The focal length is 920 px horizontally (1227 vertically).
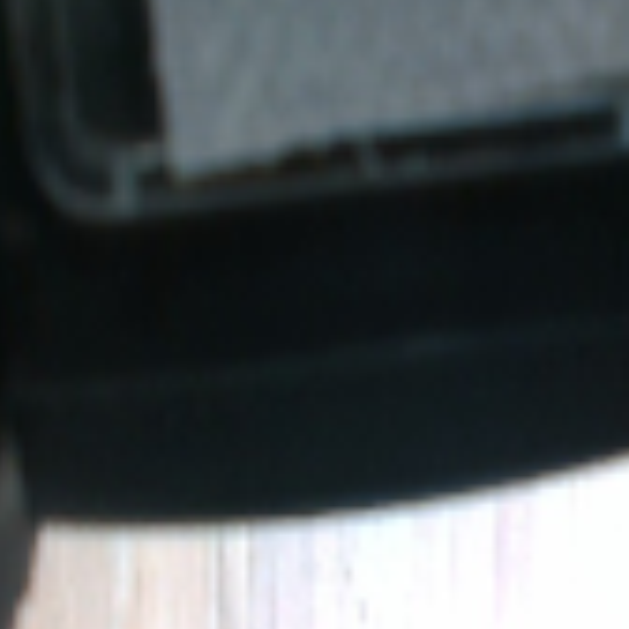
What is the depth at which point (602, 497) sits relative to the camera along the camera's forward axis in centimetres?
24.0

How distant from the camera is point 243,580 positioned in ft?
0.754

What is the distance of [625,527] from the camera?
0.794ft

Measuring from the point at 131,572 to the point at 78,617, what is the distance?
1.7cm

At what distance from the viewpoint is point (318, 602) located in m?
0.235

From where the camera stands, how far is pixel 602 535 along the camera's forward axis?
0.242 meters

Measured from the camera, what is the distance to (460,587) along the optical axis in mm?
239

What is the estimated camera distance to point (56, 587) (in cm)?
22.7

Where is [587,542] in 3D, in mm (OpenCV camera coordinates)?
(71, 44, 242)

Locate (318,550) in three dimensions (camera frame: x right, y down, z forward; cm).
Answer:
(0.1, 4.4, 23.1)

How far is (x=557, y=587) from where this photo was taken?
243 millimetres

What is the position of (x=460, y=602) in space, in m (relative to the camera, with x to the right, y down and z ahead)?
(0.038, 0.056, 0.240)

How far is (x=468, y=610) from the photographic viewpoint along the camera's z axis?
0.788ft
